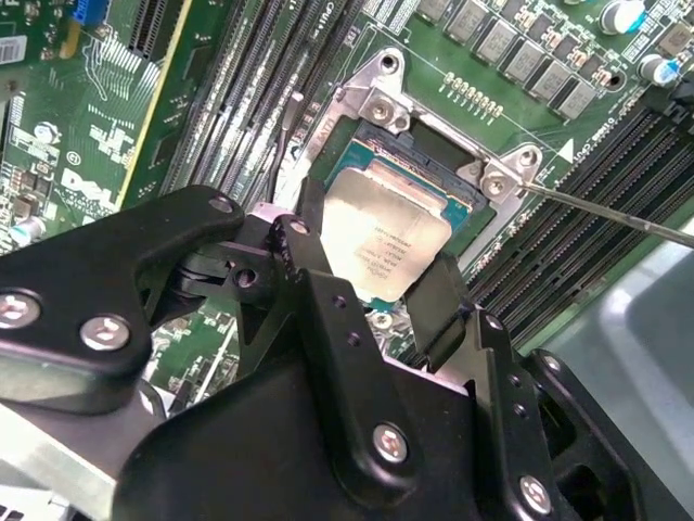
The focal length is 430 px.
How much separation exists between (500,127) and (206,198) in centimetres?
9.7

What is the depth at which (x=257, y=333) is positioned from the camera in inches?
3.98

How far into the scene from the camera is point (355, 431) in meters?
0.06

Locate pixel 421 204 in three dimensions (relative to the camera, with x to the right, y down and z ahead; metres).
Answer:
(0.024, -0.017, 0.139)

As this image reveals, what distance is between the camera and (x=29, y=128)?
0.507 ft

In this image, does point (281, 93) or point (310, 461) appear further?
point (281, 93)

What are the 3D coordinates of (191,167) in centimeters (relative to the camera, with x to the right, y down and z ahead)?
(-5.6, -3.2, 15.5)

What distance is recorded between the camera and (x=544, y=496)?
68mm

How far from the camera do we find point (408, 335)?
189 mm

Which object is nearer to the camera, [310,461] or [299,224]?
[310,461]

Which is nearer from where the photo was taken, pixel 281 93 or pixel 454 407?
pixel 454 407

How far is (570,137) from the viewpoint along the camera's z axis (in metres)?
0.14

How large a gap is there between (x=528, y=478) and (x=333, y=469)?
0.111 ft

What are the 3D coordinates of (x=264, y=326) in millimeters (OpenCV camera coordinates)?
(-19, 16, 99)

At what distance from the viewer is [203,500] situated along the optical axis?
5.1 centimetres

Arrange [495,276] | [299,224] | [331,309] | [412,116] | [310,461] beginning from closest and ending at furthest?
[310,461]
[331,309]
[299,224]
[412,116]
[495,276]

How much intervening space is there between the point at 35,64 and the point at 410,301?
0.445 ft

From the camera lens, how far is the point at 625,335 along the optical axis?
6.12 inches

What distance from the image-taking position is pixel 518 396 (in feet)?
0.30

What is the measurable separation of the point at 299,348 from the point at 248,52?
9.9 cm

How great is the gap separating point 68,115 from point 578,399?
183 millimetres

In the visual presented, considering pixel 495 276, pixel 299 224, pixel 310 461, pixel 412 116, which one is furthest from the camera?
pixel 495 276

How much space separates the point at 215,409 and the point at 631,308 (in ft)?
0.52
